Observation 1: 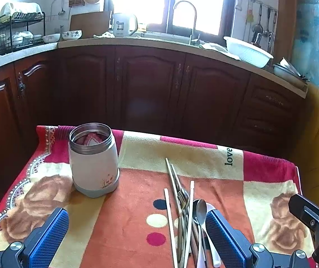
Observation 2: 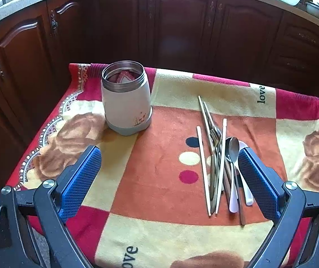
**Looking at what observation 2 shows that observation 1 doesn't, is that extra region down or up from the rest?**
down

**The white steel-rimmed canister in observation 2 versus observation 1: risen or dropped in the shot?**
risen

